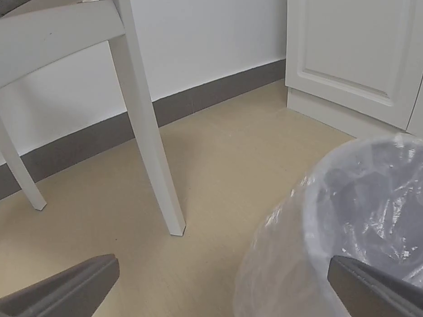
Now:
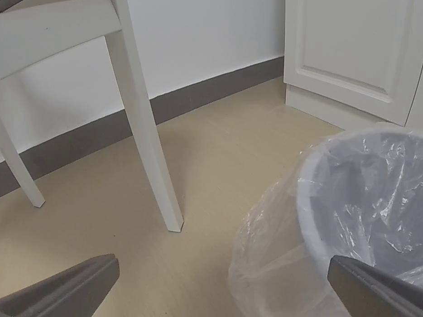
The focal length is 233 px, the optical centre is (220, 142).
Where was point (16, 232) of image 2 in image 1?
[17, 235]
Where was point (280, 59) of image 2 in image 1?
[281, 62]
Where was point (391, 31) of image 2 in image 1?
[393, 34]
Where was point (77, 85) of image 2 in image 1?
[79, 87]
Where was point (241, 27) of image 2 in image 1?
[243, 30]
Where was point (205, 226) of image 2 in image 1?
[207, 230]
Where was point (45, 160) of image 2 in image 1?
[47, 163]
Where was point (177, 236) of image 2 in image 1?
[179, 239]
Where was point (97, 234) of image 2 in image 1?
[98, 237]
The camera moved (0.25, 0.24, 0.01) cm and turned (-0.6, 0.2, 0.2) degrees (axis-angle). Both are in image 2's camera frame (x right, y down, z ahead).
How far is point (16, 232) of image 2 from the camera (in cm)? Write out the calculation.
In image 1: (17, 235)
Lens distortion: too large to triangulate
Depth by eye ≈ 40.5 cm
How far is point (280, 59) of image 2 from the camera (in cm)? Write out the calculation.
In image 1: (281, 62)
Lens distortion: too large to triangulate
Depth by eye ≈ 98.9 cm
